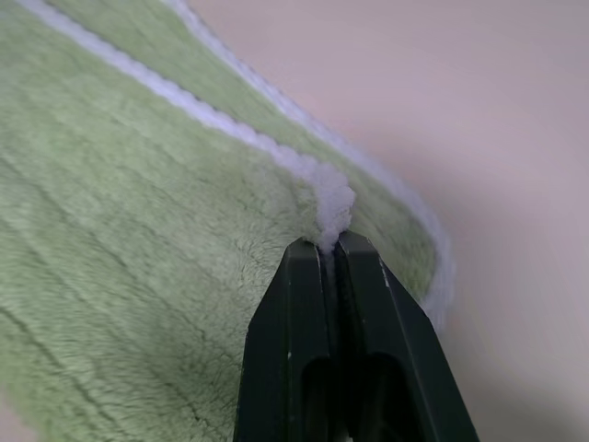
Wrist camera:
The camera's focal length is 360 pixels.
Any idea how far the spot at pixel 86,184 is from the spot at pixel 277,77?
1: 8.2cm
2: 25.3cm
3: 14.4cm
1
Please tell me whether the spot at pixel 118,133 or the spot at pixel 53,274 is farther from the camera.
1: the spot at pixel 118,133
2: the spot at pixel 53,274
1
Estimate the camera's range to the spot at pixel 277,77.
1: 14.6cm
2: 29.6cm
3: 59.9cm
1
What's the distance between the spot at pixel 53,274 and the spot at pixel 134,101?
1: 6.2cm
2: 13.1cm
1
